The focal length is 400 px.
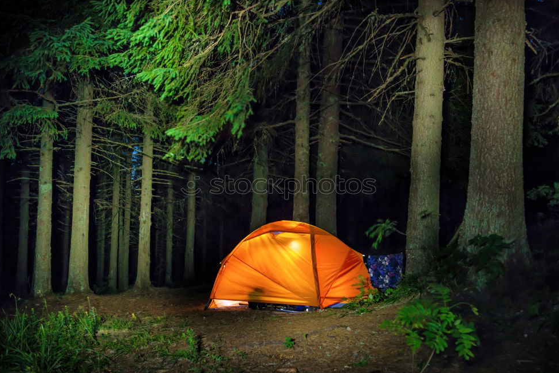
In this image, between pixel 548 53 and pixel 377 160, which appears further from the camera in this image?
pixel 377 160

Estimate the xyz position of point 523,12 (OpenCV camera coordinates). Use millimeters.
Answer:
(3175, -2261, 5261)

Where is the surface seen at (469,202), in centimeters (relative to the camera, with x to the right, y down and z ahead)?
(256, 22, 544)

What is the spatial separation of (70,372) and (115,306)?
4861 millimetres

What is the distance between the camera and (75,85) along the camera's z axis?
444 inches

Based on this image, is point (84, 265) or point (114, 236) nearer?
point (84, 265)

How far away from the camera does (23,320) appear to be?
4.89m

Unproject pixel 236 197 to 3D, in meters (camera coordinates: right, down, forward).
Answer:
(-2.55, 0.67, 23.73)

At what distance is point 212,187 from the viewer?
21334mm

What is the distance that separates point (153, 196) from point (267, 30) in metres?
8.03

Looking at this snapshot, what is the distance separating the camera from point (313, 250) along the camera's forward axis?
8248 millimetres

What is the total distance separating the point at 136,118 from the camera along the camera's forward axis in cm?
1099

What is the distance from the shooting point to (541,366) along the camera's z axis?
3578mm

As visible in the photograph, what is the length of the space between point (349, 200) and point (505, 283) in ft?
50.0

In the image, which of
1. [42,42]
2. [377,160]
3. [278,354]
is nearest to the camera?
[278,354]

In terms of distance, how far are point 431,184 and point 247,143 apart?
29.2 feet

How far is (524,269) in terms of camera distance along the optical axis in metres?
4.88

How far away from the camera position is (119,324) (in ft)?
19.8

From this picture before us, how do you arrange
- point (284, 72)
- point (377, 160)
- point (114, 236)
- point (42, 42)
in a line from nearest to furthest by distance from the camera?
point (42, 42) → point (284, 72) → point (377, 160) → point (114, 236)

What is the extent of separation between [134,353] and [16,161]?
1831 centimetres

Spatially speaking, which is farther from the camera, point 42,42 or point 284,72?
point 284,72

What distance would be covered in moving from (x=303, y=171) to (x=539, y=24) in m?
6.43

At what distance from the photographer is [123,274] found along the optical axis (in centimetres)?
1905
